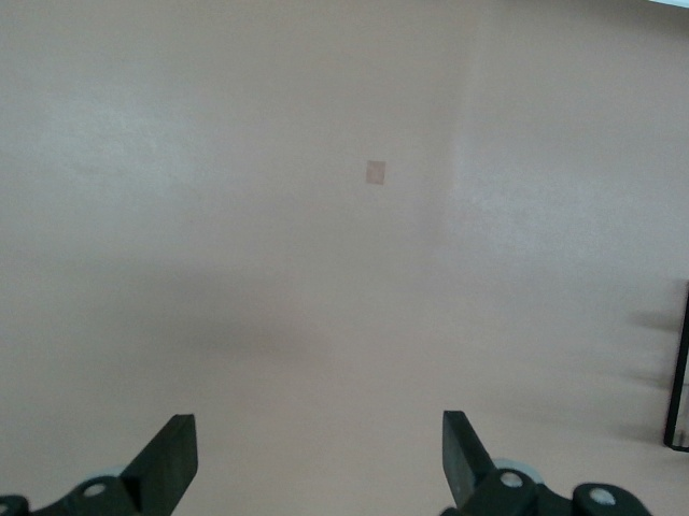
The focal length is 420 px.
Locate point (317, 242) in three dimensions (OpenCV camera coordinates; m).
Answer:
(-0.041, -0.027, 0.552)

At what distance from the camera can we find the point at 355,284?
555mm

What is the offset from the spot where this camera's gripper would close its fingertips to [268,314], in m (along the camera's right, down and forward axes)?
(-0.096, 0.007, 0.395)

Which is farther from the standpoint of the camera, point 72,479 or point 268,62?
point 72,479

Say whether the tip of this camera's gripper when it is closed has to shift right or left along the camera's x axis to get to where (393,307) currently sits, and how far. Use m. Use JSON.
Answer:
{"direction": "right", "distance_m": 0.071}

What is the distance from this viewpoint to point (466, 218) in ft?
1.793

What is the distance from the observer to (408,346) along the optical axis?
558 mm

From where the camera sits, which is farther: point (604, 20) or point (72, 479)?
point (72, 479)

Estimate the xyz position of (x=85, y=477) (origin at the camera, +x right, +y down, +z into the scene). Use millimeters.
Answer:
(-366, 301, 577)

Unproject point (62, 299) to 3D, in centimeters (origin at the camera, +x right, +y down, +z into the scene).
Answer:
(-38.9, 5.0, 56.4)

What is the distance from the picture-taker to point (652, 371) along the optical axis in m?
0.552

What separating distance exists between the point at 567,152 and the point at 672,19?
0.674 ft

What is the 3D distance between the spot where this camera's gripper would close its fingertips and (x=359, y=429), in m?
0.434

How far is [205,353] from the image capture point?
564 mm

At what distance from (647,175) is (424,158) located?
0.954 ft

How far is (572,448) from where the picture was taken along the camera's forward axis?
0.560m

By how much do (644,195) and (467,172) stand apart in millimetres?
232

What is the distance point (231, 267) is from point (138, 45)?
31.6 cm

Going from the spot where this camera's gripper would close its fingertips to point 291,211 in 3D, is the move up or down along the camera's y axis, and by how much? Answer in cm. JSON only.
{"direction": "up", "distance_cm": 13.0}

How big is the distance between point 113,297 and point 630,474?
0.740m

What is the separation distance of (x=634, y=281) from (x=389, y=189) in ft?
1.135

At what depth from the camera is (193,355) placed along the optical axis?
565 mm

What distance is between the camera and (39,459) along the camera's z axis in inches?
22.74

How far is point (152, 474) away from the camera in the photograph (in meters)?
0.117
